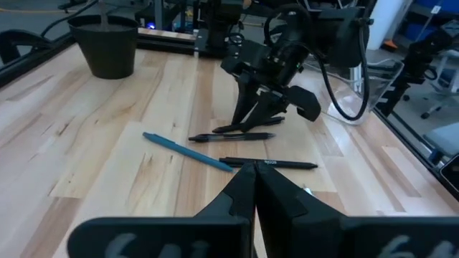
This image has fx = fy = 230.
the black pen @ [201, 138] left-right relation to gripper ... left
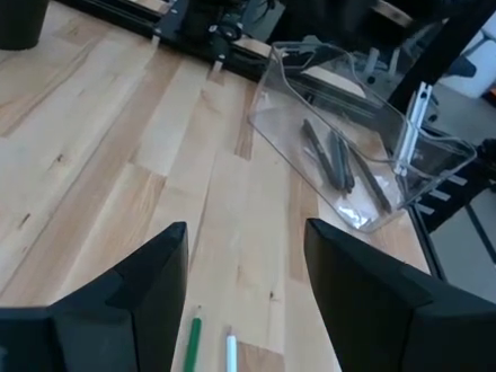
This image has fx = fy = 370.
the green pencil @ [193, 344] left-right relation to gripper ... left
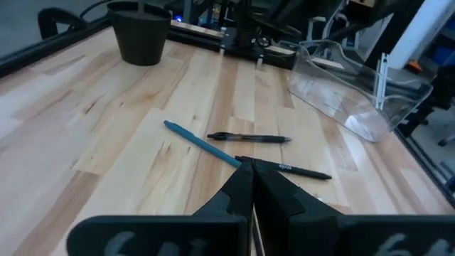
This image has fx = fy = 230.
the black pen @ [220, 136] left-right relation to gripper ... left
